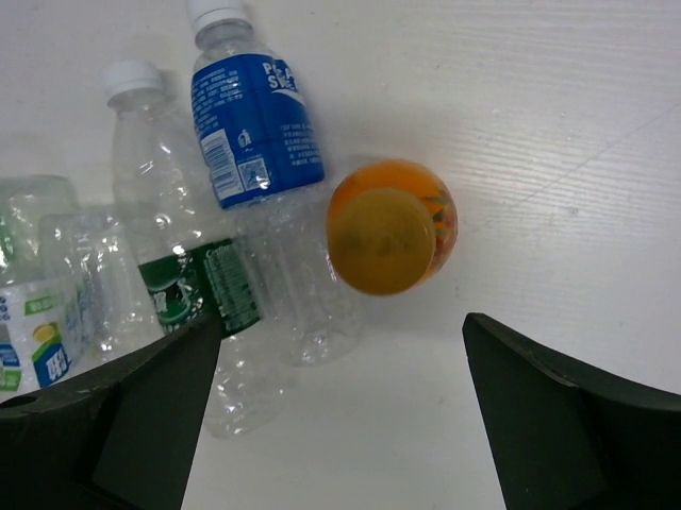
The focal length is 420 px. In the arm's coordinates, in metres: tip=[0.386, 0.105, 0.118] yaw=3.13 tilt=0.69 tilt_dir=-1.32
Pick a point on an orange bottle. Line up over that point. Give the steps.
Orange bottle: at (391, 218)
Going straight down, the gripper lands at: (382, 258)
Gap right in the picture: about 0.017 m
Gap up in the picture: about 0.036 m
Picture right, in the arm's axes = (cos(yaw), sin(yaw)) = (cos(3.13), sin(3.13)) = (-1.000, 0.012)
Picture up, in the arm's axes = (-sin(yaw), cos(yaw)) = (-0.012, -1.000)
Move = gap right * picture right + gap up * picture up = 0.017 * (-1.000, 0.012) + 0.036 * (-0.012, -1.000) = (-0.017, -0.036) m
Goal = tip + move = (0.386, 0.105) + (-0.017, -0.036) = (0.369, 0.069) m
Length of the move = sqrt((-0.017)^2 + (-0.036)^2) = 0.040 m
Already lined up (within 0.02 m)? 0.040 >= 0.02, so no
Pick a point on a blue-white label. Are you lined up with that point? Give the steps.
Blue-white label: at (253, 130)
Going straight down, the gripper lands at: (382, 258)
Gap right in the picture: about -0.058 m
Gap up in the picture: about 0.075 m
Picture right, in the arm's axes = (cos(yaw), sin(yaw)) = (cos(3.13), sin(3.13)) = (-1.000, 0.012)
Picture up, in the arm's axes = (-sin(yaw), cos(yaw)) = (-0.012, -1.000)
Move = gap right * picture right + gap up * picture up = -0.058 * (-1.000, 0.012) + 0.075 * (-0.012, -1.000) = (0.057, -0.076) m
Goal = tip + move = (0.386, 0.105) + (0.057, -0.076) = (0.443, 0.029) m
Length of the move = sqrt(0.057^2 + (-0.076)^2) = 0.095 m
Lined up (within 0.02 m)? 0.095 >= 0.02, so no
